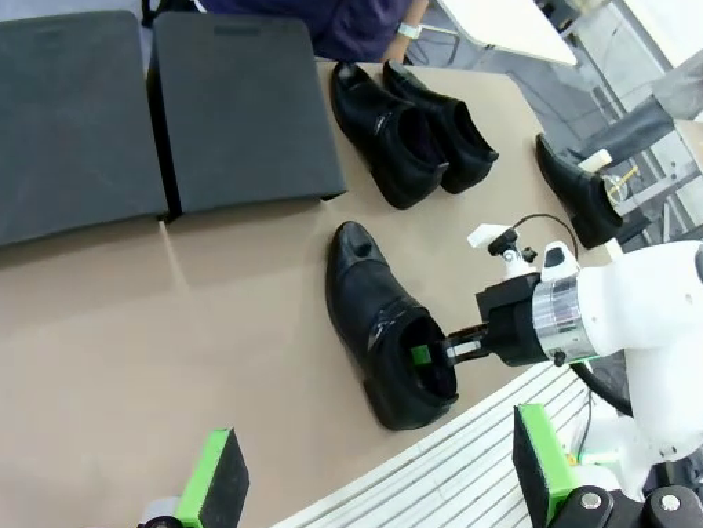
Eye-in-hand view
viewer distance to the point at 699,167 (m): 2.160
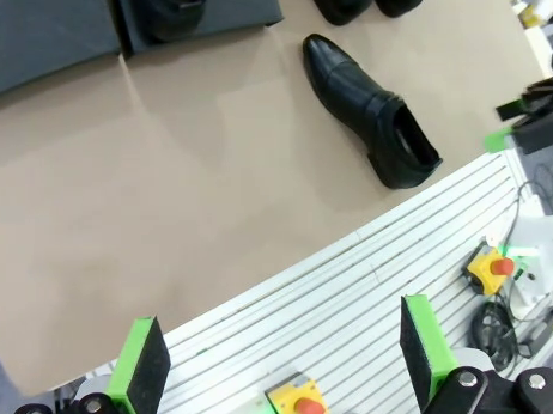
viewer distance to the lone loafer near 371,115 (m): 0.577
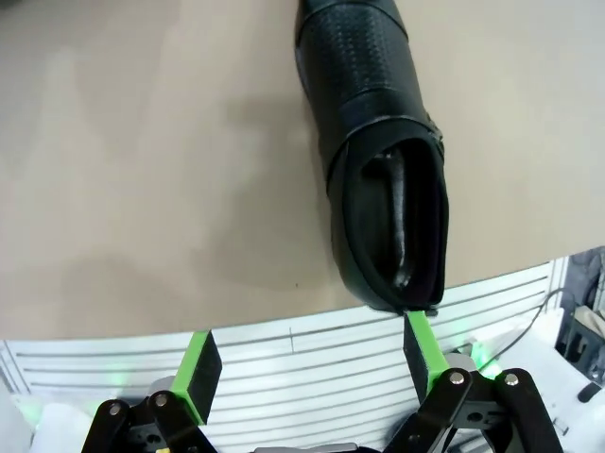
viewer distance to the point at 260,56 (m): 0.230
